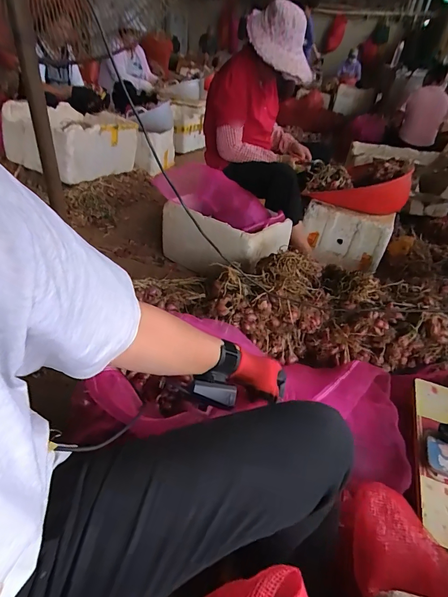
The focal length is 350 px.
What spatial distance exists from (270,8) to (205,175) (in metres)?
0.567

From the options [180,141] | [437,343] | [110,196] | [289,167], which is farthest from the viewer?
[180,141]

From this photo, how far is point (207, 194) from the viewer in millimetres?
1403

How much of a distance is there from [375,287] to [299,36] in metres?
0.848

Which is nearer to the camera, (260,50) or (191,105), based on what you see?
(260,50)

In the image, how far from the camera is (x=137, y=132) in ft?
6.639

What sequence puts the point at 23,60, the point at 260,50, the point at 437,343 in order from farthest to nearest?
the point at 260,50
the point at 437,343
the point at 23,60

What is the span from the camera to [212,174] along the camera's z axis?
4.644 ft

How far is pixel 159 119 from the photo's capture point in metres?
2.107

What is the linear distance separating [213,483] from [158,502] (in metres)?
0.062

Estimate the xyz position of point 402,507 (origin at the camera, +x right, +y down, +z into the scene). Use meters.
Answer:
(0.307, 0.359, 0.600)

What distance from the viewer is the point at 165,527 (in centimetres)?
36.4

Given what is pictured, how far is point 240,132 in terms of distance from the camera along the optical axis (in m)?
1.422

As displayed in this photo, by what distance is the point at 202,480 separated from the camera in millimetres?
397

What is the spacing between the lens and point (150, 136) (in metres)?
2.036

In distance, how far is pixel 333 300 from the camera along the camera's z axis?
109.2 centimetres

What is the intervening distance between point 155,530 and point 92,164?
1.852 metres

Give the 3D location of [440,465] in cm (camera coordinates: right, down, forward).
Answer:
(43.4, 33.5, 70.2)

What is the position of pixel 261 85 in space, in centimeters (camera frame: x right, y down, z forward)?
(13.7, -78.2, 128.4)

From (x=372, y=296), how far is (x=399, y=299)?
0.089 m

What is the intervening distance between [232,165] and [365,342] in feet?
3.118

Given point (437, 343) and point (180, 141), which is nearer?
point (437, 343)

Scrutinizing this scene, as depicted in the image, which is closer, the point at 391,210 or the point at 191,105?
the point at 391,210
